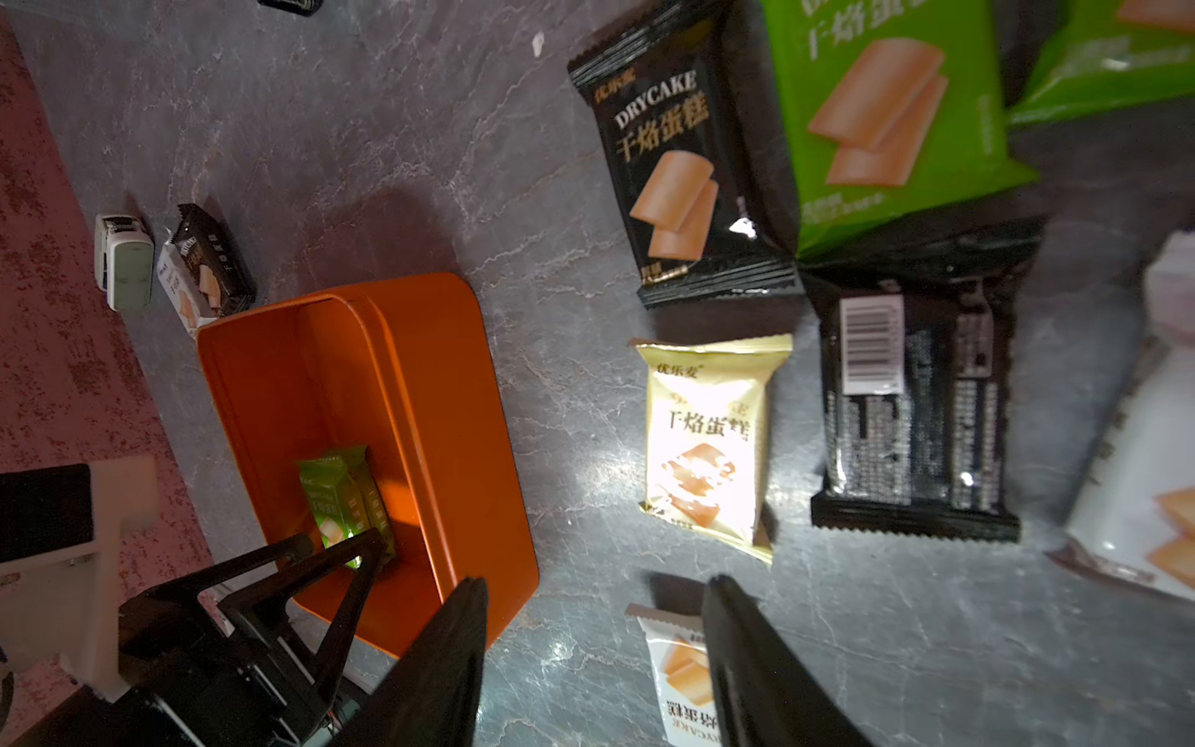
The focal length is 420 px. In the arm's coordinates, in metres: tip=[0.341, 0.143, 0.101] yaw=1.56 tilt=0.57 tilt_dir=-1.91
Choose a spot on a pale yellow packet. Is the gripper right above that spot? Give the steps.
Pale yellow packet: at (707, 382)
Going straight down, the gripper lands at: (697, 459)
Gap right in the image ~ 0.002 m
Gap up in the image ~ 0.029 m
Image right, in the arm's axes = (cos(yaw), sin(yaw)) = (cos(1.56), sin(1.56)) = (0.011, 1.000)
Image up, in the arm's axes = (-sin(yaw), cos(yaw)) = (-1.000, 0.011)
Move = gap right * image right + gap up * image up = 0.002 * (0.011, 1.000) + 0.029 * (-1.000, 0.011) = (-0.029, 0.002) m
Goal = tip + move = (0.341, 0.143) + (-0.029, 0.002) = (0.312, 0.145) m
Length of the move = sqrt((-0.029)**2 + 0.002**2) = 0.029 m
Lined up (within 0.02 m)? 0.029 >= 0.02, so no
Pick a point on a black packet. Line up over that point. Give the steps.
Black packet: at (915, 307)
Going straight down, the gripper lands at: (697, 459)
Gap right in the image ~ 0.055 m
Gap up in the image ~ 0.059 m
Image right, in the arm's axes = (cos(yaw), sin(yaw)) = (cos(1.56), sin(1.56)) = (0.011, 1.000)
Image up, in the arm's axes = (-sin(yaw), cos(yaw)) = (-1.000, 0.011)
Move = gap right * image right + gap up * image up = 0.055 * (0.011, 1.000) + 0.059 * (-1.000, 0.011) = (-0.058, 0.056) m
Goal = tip + move = (0.341, 0.143) + (-0.058, 0.056) = (0.283, 0.199) m
Length of the move = sqrt((-0.058)**2 + 0.056**2) = 0.081 m
Lined up before moving (within 0.02 m)? 0.081 >= 0.02, so no
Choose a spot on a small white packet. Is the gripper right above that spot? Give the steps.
Small white packet: at (674, 634)
Going straight down, the gripper lands at: (697, 459)
Gap right in the image ~ -0.004 m
Gap up in the image ~ -0.083 m
Image right, in the arm's axes = (cos(yaw), sin(yaw)) = (cos(1.56), sin(1.56)) = (0.011, 1.000)
Image up, in the arm's axes = (-sin(yaw), cos(yaw)) = (-1.000, 0.011)
Move = gap right * image right + gap up * image up = -0.004 * (0.011, 1.000) + (-0.083) * (-1.000, 0.011) = (0.083, -0.005) m
Goal = tip + move = (0.341, 0.143) + (0.083, -0.005) = (0.424, 0.138) m
Length of the move = sqrt(0.083**2 + (-0.005)**2) = 0.083 m
Lined up (within 0.02 m)? 0.083 >= 0.02, so no
